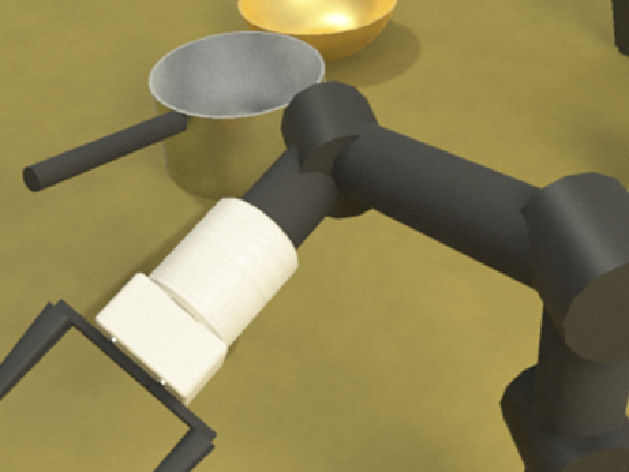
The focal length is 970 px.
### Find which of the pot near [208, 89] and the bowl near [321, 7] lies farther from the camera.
The bowl.

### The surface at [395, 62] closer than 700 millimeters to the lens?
No.

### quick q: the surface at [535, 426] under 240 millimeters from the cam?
No.

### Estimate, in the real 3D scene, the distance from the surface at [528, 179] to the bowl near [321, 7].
408 millimeters.

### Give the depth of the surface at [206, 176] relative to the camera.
912 millimeters.

